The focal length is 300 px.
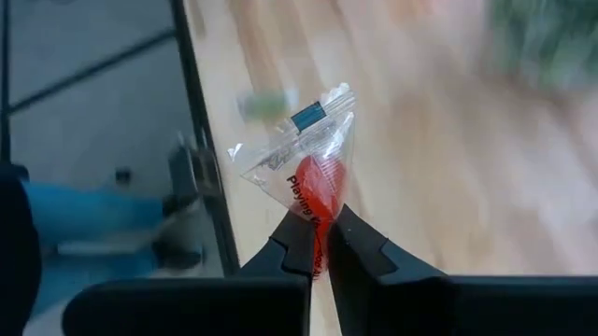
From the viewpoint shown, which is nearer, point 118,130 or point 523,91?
point 523,91

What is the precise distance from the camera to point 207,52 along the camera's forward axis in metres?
0.37

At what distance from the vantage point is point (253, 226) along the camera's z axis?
31.3cm

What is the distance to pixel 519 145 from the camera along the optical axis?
0.855ft

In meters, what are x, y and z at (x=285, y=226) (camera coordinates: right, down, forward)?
(-0.003, 0.016, 0.083)

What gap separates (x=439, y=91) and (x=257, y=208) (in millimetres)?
213

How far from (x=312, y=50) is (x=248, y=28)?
0.09 metres

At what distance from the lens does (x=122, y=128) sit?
1.43m

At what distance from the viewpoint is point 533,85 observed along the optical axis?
267 mm

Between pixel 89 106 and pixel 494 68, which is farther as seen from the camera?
pixel 89 106

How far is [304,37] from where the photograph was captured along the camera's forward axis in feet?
1.12

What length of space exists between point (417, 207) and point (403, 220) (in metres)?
0.02

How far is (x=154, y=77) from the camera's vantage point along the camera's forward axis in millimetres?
1422

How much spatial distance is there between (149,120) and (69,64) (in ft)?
2.44

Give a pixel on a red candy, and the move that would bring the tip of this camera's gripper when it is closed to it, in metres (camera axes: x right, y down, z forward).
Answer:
(316, 182), offset (-0.005, -0.014, -0.015)

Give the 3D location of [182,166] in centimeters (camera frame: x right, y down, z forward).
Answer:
(-10.9, 0.0, 28.7)

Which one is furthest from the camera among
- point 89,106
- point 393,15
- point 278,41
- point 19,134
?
point 19,134

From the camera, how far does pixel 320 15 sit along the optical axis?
34.1 cm
